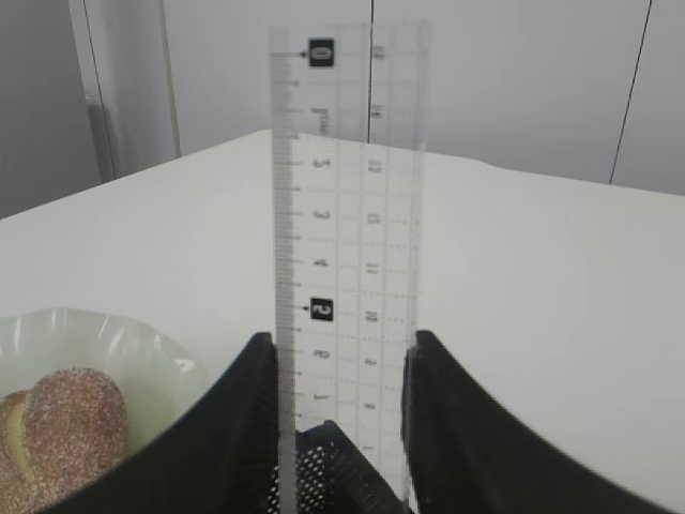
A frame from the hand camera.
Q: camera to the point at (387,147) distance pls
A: 9.8 cm
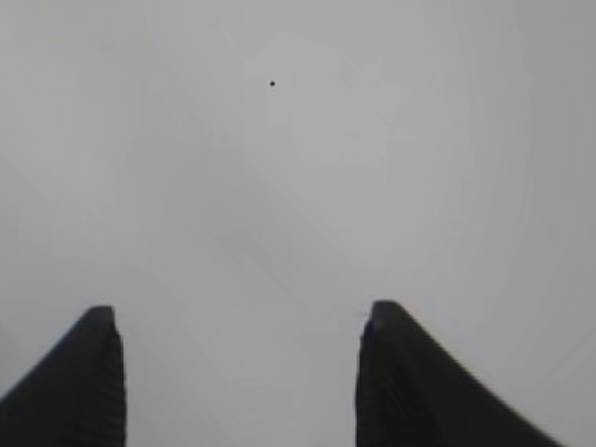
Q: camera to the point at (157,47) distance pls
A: 35.7 cm
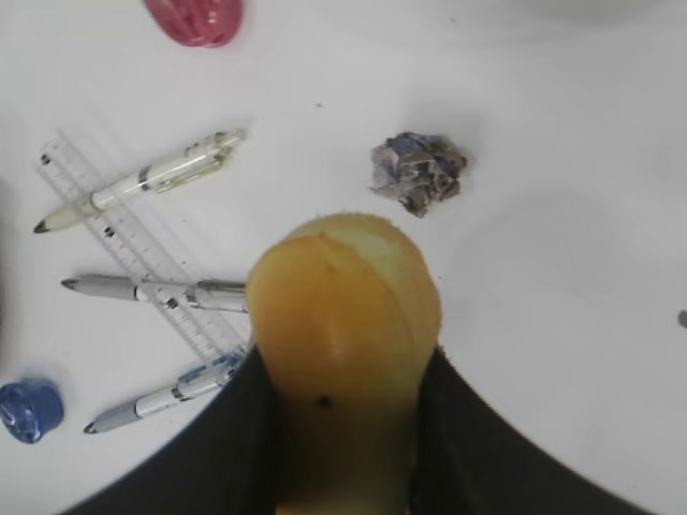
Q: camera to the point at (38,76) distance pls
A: 28.0 cm
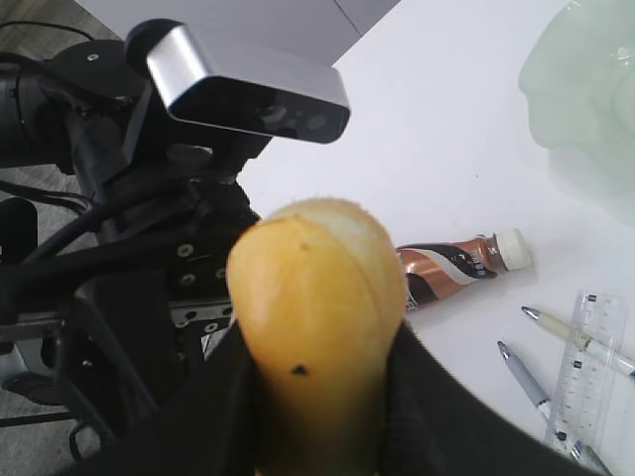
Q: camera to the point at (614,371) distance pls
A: 34.1 cm
